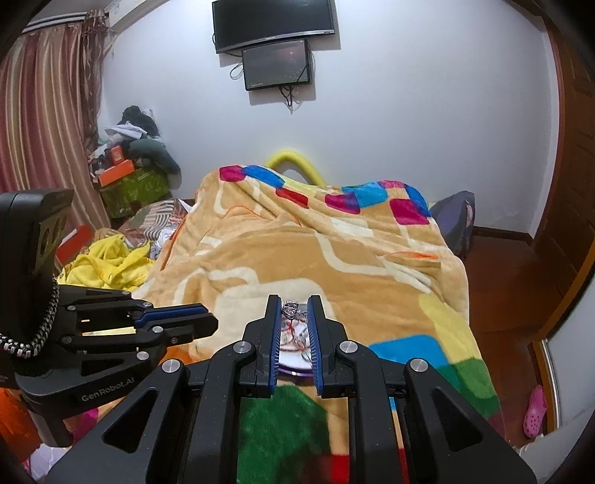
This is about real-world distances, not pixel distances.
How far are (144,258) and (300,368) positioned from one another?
1.939 feet

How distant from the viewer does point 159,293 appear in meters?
0.35

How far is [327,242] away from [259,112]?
4.032ft

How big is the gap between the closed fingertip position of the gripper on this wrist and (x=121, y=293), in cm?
13.7

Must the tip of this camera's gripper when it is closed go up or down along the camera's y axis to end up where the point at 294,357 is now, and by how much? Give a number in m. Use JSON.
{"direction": "down", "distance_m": 0.083}

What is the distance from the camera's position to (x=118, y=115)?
140.4cm

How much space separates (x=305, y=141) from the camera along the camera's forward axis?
1328 mm

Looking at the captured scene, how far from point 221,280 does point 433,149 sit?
142.9 cm

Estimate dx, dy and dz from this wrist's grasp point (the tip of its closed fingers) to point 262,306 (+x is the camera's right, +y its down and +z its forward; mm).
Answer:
(-41, 51, 199)

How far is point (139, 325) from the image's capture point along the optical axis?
124 millimetres

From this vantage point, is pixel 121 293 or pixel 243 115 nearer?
pixel 121 293

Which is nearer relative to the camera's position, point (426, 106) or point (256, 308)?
point (256, 308)

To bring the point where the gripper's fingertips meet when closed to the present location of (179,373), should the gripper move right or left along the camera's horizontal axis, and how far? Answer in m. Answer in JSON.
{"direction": "left", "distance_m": 0.038}

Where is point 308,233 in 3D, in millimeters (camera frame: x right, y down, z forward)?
(36, -25, 433)

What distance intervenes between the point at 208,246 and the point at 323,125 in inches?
43.23

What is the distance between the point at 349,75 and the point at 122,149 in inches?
60.64

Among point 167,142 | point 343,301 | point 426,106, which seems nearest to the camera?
point 343,301

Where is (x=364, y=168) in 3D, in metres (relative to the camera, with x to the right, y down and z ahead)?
(0.474, -0.489, 1.339)

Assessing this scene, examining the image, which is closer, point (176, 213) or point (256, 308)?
point (256, 308)

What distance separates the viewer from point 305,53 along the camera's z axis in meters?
0.94

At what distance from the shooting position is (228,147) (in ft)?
4.77

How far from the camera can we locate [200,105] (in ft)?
4.26

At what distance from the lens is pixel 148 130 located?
1.36 m

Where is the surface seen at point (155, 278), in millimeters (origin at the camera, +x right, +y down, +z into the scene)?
(-292, 70, 435)

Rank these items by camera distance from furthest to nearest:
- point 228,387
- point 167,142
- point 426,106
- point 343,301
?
point 167,142 > point 426,106 > point 343,301 > point 228,387

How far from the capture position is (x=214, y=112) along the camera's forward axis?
1.31m

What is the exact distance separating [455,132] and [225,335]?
5.157 feet
